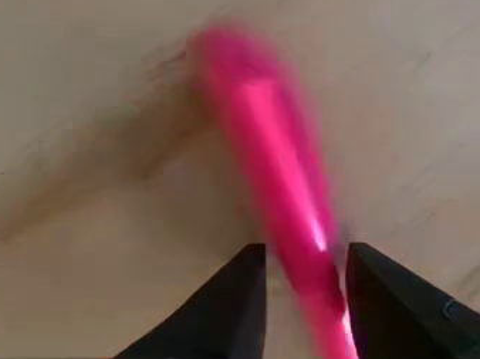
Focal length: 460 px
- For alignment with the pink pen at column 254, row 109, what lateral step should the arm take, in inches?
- For the pink pen at column 254, row 109: 0.5 inches to the left.
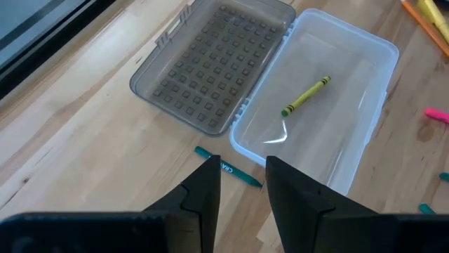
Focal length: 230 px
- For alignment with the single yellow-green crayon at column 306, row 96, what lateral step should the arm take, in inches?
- For the single yellow-green crayon at column 306, row 96: 3.5 inches to the right.
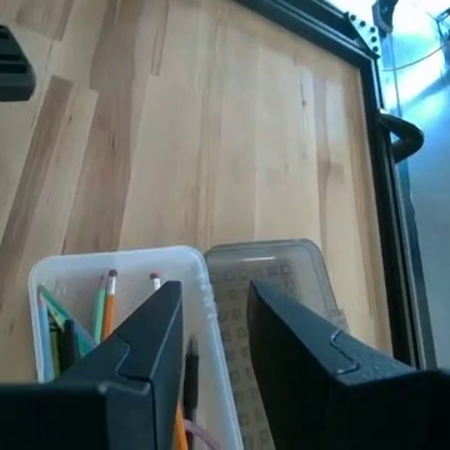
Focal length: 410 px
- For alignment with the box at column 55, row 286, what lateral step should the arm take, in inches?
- For the box at column 55, row 286: 3.8 inches to the left.
